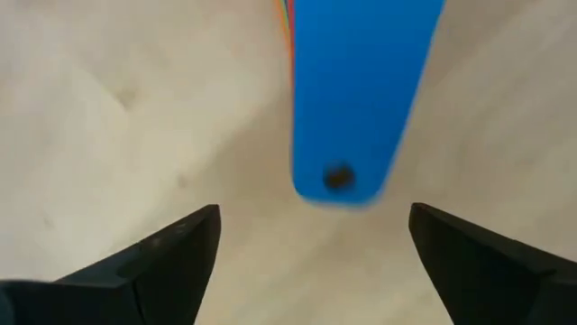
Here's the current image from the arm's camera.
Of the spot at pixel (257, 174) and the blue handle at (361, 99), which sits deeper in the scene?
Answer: The farther one is the spot at pixel (257, 174).
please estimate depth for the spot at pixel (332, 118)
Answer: Maybe 8.3 cm.
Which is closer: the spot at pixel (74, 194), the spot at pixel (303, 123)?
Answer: The spot at pixel (303, 123) is nearer.
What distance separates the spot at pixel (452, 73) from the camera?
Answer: Maybe 13.9 cm.
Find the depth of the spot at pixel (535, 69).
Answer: Close to 13.7 cm.
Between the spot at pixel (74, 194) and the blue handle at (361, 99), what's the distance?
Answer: Around 16.5 cm.
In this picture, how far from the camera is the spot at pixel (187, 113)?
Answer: Somewhere near 14.9 cm.
